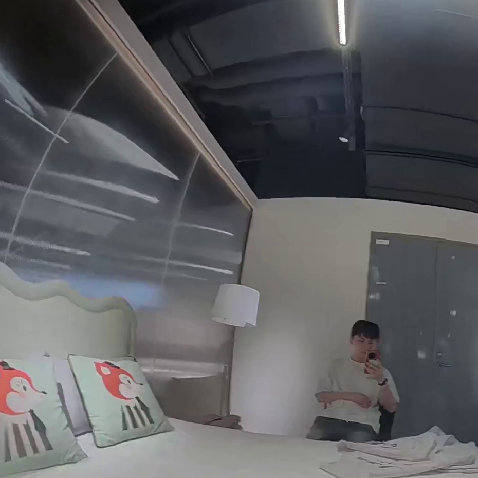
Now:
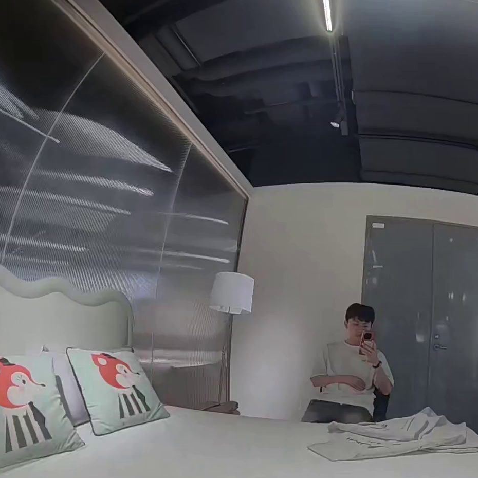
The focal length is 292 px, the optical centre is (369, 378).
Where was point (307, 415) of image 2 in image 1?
[312, 432]
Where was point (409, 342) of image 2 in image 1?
[412, 358]
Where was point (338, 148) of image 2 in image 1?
[345, 163]
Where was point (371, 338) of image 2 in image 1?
[376, 356]
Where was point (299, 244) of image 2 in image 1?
[304, 259]
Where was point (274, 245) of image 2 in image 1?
[279, 259]
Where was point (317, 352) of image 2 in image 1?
[319, 368]
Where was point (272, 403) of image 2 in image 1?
[275, 418]
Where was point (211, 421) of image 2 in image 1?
[216, 436]
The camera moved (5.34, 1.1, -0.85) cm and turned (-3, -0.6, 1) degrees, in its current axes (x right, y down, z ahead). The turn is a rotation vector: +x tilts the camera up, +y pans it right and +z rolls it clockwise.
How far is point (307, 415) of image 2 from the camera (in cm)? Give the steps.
Same point in image 1: (312, 432)
Lens distortion: small
Without the rotation = (312, 432) rotated by (3, 0.6, -1) degrees = (316, 417)
Parallax in x = 316 - 307 = 9 px, too small to triangulate
Estimated depth ≈ 160.3 cm
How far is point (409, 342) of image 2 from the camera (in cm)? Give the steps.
Same point in image 1: (412, 358)
Lens distortion: small
Without the rotation = (412, 358) rotated by (3, 0.6, -1) degrees = (415, 342)
Parallax in x = 415 - 409 = 6 px, too small to triangulate
Estimated depth ≈ 284.3 cm
